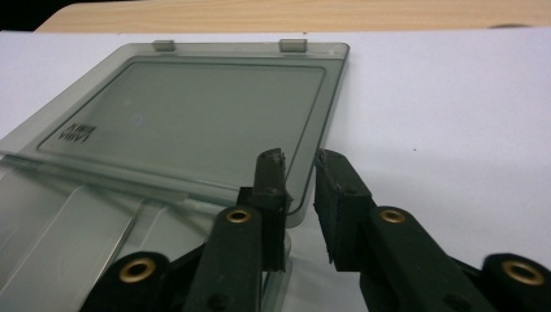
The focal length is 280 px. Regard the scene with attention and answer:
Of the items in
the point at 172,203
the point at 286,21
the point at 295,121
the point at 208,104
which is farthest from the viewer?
the point at 286,21

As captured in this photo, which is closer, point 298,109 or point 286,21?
point 298,109

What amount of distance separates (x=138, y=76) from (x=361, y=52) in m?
0.18

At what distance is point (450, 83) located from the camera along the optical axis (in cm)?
16.6

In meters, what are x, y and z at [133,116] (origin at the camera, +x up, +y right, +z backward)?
(0.029, -0.104, -0.207)

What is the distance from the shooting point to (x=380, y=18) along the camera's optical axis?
24.5cm

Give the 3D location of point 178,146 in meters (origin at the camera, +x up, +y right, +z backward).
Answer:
(0.006, -0.061, -0.181)

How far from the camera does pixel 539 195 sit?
12.5 centimetres

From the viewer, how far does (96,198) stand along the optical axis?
137 millimetres

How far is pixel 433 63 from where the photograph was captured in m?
0.18

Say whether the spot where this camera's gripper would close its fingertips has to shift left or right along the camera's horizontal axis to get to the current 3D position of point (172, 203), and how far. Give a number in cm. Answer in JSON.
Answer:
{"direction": "left", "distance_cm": 5.1}

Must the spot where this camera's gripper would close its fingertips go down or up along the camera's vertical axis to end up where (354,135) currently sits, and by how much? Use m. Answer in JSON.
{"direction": "up", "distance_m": 0.020}

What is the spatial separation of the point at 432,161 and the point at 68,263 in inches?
7.16

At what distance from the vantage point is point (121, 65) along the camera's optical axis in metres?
0.25

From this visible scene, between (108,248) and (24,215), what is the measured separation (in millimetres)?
50

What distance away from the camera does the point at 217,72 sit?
21.5 centimetres

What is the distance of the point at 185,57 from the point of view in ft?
0.77

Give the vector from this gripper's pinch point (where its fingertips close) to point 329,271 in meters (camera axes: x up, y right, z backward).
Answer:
(-0.043, 0.016, -0.014)

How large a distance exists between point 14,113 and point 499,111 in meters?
0.37

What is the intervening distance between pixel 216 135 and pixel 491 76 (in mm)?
168

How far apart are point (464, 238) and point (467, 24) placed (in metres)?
0.18

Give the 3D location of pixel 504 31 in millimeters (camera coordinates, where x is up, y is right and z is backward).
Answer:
(79, 146, -177)

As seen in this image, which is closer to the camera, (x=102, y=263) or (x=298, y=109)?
(x=102, y=263)

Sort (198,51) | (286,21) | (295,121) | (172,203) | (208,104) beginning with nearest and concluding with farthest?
(172,203) < (295,121) < (208,104) < (198,51) < (286,21)

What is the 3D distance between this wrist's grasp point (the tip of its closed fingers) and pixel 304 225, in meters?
0.03

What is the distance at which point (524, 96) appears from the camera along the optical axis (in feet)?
0.50

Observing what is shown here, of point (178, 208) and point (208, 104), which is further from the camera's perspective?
point (208, 104)
